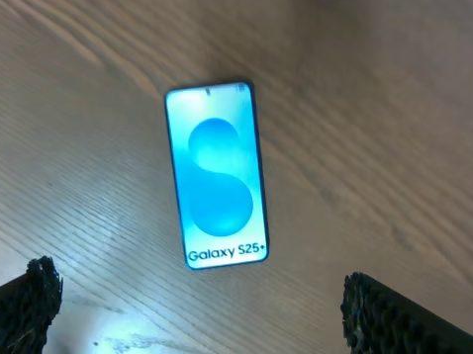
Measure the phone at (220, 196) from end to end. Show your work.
Physical span ~ 15.6 cm
Opposite edges: (208, 85), (228, 264)
Span in pixels = sqrt((228 - 208)**2 + (264 - 85)**2) = 180 px
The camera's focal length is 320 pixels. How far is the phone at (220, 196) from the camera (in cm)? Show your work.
Distance = focal length * physical span / span in pixels = 320 * 15.6 / 180 = 27.7 cm
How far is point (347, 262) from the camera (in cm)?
30.2
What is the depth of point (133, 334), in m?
0.296
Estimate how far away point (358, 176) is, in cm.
29.5
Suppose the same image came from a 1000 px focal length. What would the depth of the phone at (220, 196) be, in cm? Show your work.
Distance = focal length * physical span / span in pixels = 1000 * 15.6 / 180 = 86.7 cm
